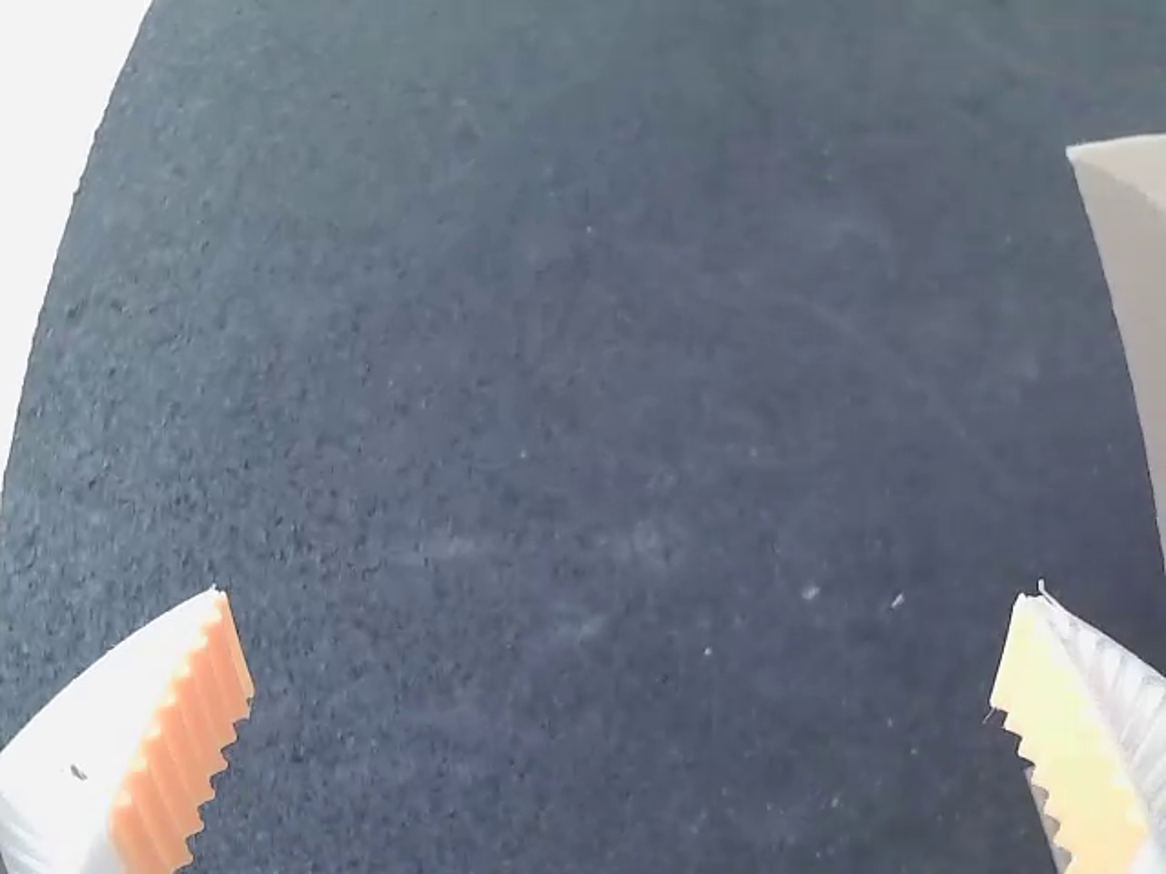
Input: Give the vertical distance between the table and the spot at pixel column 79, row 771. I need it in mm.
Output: 192
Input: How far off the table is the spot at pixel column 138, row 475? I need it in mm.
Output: 0
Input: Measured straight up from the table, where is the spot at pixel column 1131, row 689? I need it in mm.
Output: 181
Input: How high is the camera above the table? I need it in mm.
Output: 286
